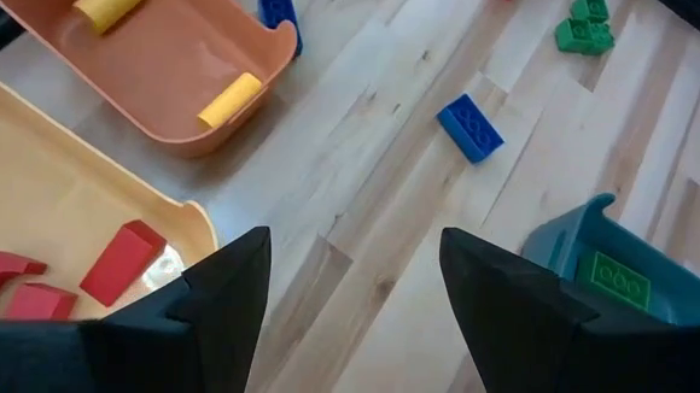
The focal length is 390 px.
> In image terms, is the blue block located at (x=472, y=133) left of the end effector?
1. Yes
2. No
2
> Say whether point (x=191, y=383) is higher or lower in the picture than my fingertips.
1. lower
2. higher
1
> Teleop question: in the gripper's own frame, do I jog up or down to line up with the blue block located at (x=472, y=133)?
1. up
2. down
2
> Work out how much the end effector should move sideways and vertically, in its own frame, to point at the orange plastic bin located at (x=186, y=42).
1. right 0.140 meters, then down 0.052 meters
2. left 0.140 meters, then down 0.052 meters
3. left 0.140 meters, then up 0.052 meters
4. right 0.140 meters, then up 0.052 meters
3
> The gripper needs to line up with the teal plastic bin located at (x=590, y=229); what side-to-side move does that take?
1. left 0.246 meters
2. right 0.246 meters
2
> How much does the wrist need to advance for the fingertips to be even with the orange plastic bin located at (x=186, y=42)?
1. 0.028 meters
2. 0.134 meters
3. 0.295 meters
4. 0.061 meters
3
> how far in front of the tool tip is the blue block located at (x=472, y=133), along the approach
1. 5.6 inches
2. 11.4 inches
2
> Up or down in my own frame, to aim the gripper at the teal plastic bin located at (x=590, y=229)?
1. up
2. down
2
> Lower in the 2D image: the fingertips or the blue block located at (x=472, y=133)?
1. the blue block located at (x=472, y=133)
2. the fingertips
2
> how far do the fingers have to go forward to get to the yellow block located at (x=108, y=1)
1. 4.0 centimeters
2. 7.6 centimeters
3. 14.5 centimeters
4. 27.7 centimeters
4
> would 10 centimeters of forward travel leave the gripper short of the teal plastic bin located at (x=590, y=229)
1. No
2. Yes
2
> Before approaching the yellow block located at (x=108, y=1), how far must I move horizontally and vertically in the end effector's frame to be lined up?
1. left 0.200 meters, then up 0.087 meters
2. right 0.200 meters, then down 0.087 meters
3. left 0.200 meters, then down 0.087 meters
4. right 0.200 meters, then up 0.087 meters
1
